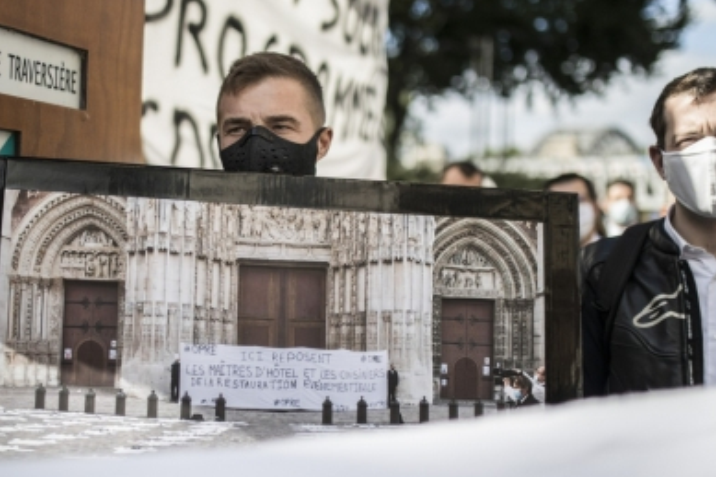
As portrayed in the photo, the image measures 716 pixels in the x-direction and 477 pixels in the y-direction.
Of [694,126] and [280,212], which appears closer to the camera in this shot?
[280,212]

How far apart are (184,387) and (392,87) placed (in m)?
14.8

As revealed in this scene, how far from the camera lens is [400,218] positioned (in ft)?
3.92

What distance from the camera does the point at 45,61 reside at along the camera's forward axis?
1.64 meters

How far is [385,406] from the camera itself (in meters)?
1.18

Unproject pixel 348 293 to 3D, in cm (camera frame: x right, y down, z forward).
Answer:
(-1, 6, 117)

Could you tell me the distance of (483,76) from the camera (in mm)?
16876

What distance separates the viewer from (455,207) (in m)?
1.22

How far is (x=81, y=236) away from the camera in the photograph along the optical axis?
43.8 inches

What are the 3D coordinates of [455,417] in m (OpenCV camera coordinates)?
(0.11, 0.21, 1.20)

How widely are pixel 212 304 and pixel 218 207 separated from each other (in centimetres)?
11

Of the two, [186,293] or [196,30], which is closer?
[186,293]

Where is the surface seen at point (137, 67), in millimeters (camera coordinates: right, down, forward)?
(-413, -321, 1875)

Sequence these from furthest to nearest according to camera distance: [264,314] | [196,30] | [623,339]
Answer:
[196,30]
[623,339]
[264,314]

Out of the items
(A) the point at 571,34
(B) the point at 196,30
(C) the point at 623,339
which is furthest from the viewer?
(A) the point at 571,34

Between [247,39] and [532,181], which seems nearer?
[247,39]

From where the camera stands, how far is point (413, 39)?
15.3m

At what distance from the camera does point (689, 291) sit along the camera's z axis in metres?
1.88

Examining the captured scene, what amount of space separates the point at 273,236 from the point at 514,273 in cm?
30

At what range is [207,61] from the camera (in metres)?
3.49

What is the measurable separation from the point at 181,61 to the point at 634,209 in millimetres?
4658

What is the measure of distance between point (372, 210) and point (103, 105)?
79 centimetres

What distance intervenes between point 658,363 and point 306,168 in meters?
0.74
